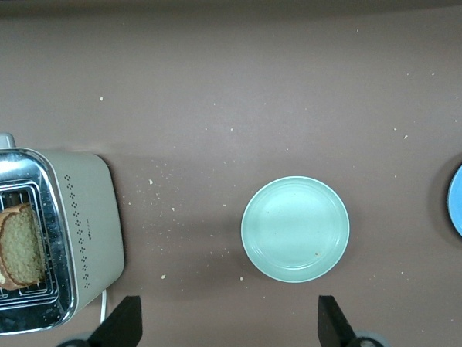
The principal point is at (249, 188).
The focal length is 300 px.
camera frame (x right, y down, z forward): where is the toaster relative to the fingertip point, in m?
(-0.242, -0.066, 0.244)
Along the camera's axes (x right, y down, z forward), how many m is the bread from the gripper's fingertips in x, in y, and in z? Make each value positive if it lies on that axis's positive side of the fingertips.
(-0.279, 0.017, 0.212)
